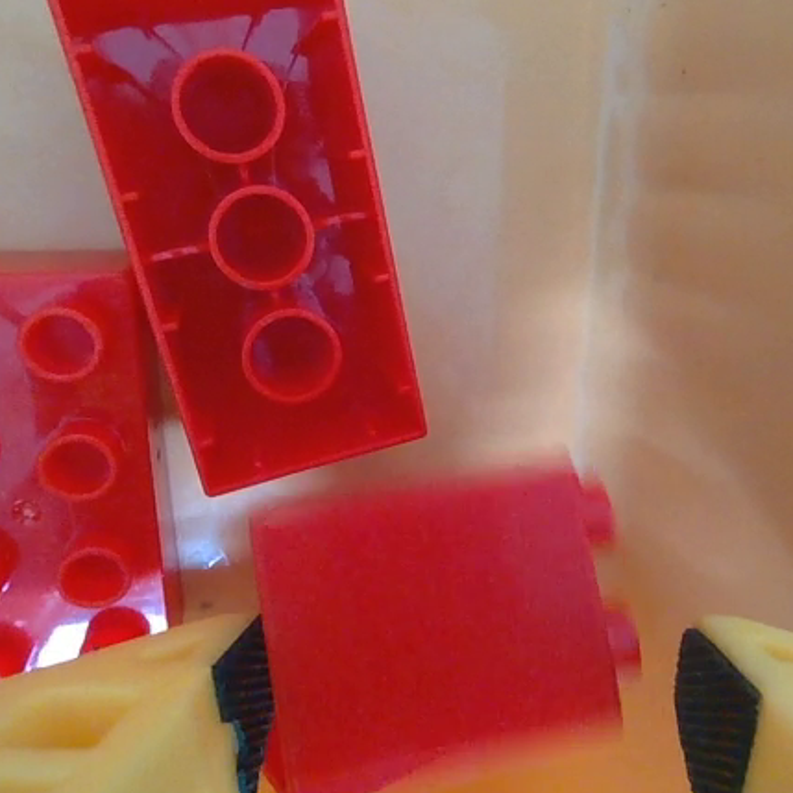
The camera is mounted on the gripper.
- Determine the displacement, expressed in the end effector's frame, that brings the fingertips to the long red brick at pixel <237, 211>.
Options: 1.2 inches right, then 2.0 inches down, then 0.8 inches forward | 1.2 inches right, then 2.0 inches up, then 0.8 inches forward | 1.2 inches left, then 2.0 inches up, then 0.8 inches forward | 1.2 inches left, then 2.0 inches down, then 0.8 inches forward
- 1.2 inches left, then 2.0 inches up, then 0.8 inches forward
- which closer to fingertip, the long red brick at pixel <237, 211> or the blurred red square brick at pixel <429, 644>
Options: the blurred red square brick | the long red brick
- the blurred red square brick
